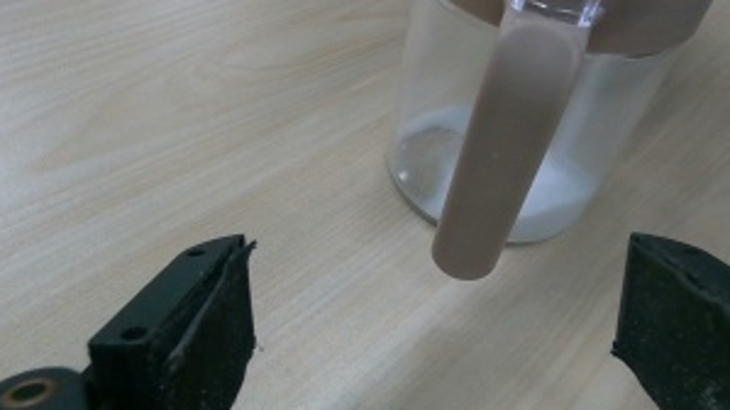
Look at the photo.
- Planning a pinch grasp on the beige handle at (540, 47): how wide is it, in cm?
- In reality, the beige handle at (540, 47) is 1.6 cm wide.
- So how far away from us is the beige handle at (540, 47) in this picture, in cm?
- The estimated depth of the beige handle at (540, 47) from the camera is 10.4 cm.
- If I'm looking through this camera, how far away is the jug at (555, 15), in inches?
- The depth of the jug at (555, 15) is 4.2 in.
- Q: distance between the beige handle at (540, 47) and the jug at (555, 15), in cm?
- Straight-line distance, the beige handle at (540, 47) to the jug at (555, 15): 0.8 cm.
